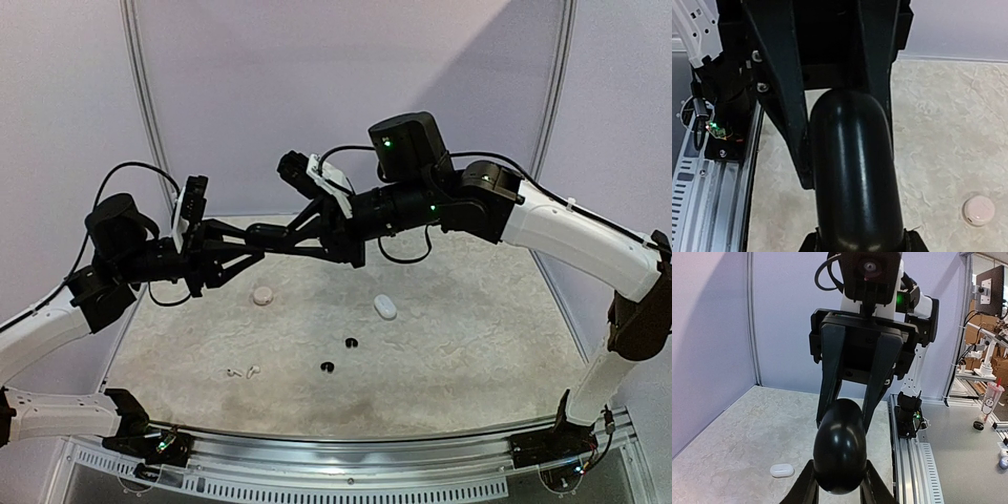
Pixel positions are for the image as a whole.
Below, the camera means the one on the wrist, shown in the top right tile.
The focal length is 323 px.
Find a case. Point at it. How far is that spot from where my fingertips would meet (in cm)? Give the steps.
Where the fingertips would meet: at (863, 246), depth ≈ 9.3 cm
Case: at (856, 185), depth ≈ 8.0 cm
Forward = object depth - fingertip depth = 8.0 - 9.3 = -1.3 cm
Right of the fingertips ≈ -0.2 cm
Down from the fingertips ≈ -2.6 cm
Total distance = sqrt(forward^2 + right^2 + down^2) = sqrt((-1.3)^2 + (-0.2)^2 + (-2.6)^2) = 2.9 cm
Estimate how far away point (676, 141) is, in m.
0.491
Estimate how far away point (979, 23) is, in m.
0.684
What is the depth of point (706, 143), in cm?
49.5
